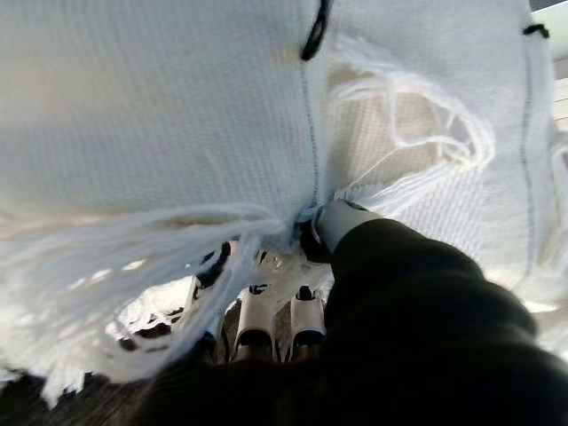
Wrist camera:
- Along the viewing direction, how far away is the surface at (206,124) (mm)? Spell it out.
- Ninety-three millimetres
- Depth estimate for the surface at (105,118), please. (Unit: mm) Spell it out.
- Eighty-seven millimetres
- what is distance of the surface at (207,127) to the camera
(Unit: mm) Spell it out.
- Ninety-three millimetres
- Give me the depth of the surface at (221,118). (Unit: mm) Spell it out.
- Ninety-three millimetres
- please estimate depth for the surface at (140,144)
(Unit: mm) Spell it out.
- Ninety millimetres
- What's the distance between the surface at (105,118) and the surface at (221,118) (mm)? Spell it out.
- Thirty-six millimetres
- Distance between the surface at (207,127) and the surface at (140,144) please
(Unit: mm) Spell it out.
- Twenty-two millimetres
